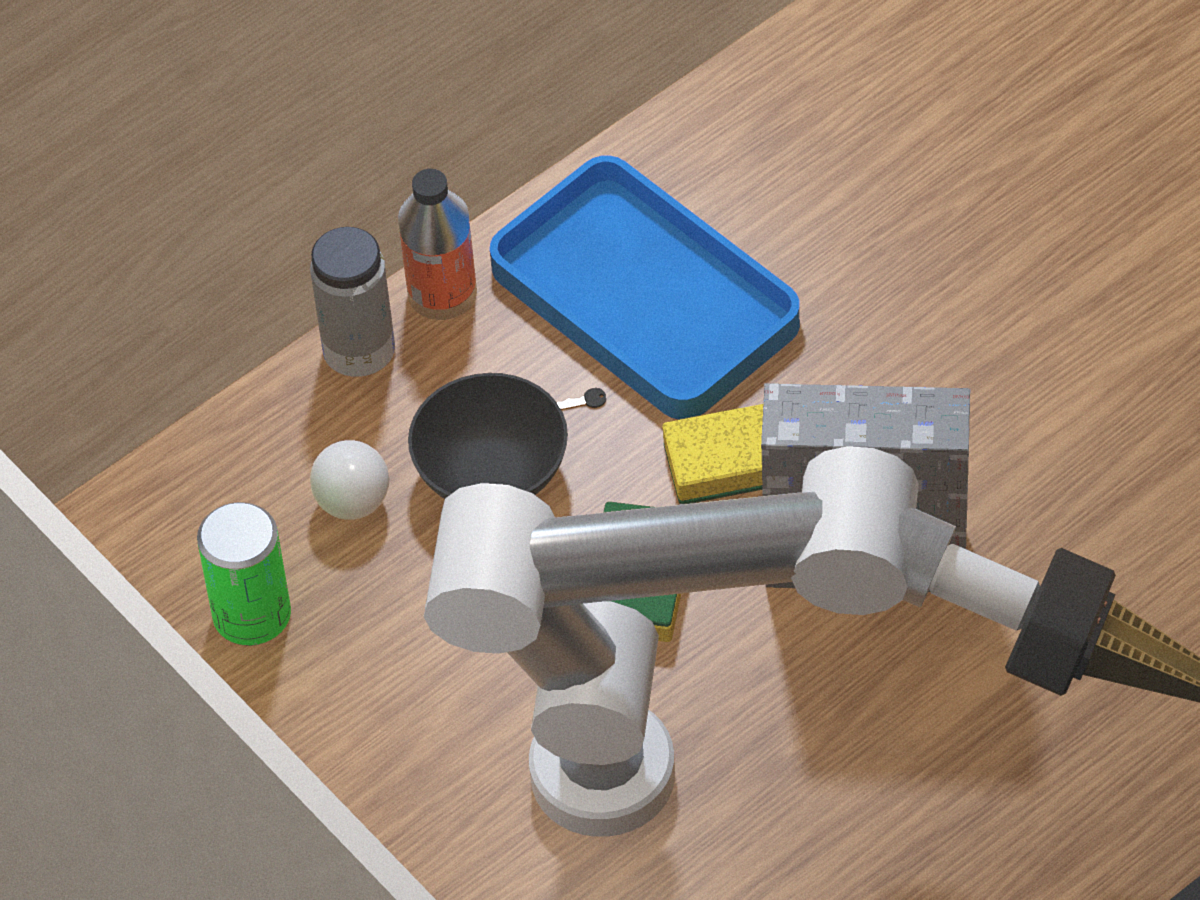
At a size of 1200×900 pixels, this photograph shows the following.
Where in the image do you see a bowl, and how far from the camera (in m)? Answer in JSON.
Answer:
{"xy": [488, 434], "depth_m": 4.165}

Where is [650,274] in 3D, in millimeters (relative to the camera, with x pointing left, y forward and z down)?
(-44, 4261, -153)

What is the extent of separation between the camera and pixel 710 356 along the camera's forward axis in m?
4.206

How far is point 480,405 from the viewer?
4.162m

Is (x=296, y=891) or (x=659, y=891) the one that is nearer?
(x=296, y=891)

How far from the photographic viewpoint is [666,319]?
4231 millimetres

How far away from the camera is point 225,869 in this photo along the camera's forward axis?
361.8 centimetres

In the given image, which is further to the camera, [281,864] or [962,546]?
[962,546]

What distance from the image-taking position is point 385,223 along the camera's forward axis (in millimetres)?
5505

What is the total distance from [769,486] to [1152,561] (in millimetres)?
350

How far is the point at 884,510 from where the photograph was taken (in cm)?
374.3

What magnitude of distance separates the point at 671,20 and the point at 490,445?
159.2 cm

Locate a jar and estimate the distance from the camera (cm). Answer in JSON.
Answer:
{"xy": [352, 302], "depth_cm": 412.1}

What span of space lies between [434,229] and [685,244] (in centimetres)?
25.0

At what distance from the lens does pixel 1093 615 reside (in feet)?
12.223

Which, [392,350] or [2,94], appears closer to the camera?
[392,350]

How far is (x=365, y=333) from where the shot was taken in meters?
4.160

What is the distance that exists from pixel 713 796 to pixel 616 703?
19.4 cm

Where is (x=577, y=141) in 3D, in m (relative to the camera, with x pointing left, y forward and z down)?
(0.026, 5.563, -0.352)
